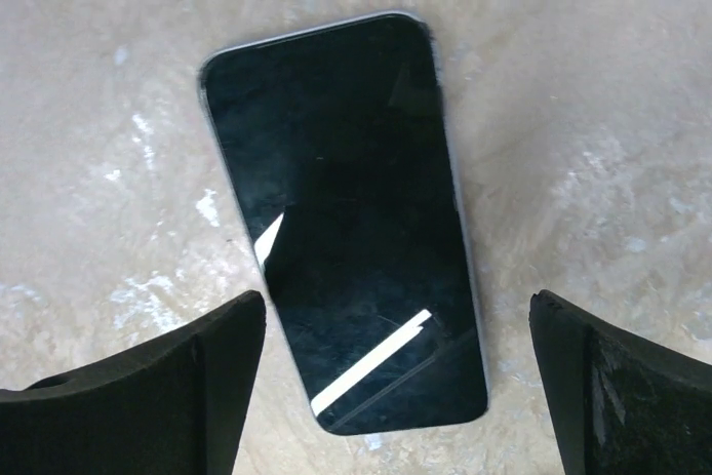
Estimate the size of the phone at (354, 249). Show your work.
Physical size ≈ 14.5 cm
Endpoints: (308, 29), (392, 430)
Size in pixels = √((392 − 308)² + (430 − 29)²) = 410 px
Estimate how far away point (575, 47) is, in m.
0.13
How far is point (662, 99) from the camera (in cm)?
13.1
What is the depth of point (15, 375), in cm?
19.1
